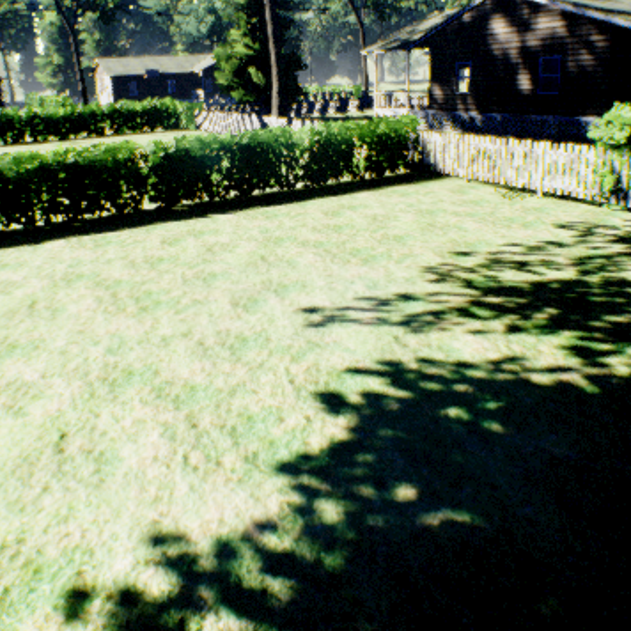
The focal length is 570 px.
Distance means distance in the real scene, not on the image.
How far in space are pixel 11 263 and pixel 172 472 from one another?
25.1ft

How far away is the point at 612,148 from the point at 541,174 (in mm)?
1970

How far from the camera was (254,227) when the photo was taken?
12597mm

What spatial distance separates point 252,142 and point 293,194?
6.34 ft

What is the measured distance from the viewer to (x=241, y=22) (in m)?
36.0

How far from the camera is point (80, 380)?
661 cm

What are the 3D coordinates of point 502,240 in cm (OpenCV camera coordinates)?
(359, -151, 1116)

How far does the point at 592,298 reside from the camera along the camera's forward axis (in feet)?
27.7

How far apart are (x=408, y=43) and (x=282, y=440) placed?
30022 mm

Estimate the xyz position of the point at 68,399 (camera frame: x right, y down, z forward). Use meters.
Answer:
(-2.70, 0.88, 6.23)

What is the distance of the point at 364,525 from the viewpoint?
4620 millimetres

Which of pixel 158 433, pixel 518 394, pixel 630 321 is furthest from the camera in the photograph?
pixel 630 321

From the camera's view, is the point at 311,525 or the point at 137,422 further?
the point at 137,422

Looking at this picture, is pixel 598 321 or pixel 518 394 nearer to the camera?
pixel 518 394

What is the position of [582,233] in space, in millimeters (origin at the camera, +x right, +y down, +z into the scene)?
(5210, -1684, 11435)

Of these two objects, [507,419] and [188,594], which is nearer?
[188,594]

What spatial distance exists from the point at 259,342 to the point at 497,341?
116 inches

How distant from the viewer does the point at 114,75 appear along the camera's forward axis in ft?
206

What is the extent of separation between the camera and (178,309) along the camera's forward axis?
27.7ft

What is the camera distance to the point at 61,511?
15.6 ft

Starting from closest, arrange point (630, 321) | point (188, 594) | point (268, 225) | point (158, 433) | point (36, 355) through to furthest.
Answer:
point (188, 594) → point (158, 433) → point (36, 355) → point (630, 321) → point (268, 225)

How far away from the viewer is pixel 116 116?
119 feet

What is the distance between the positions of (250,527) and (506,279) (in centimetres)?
619
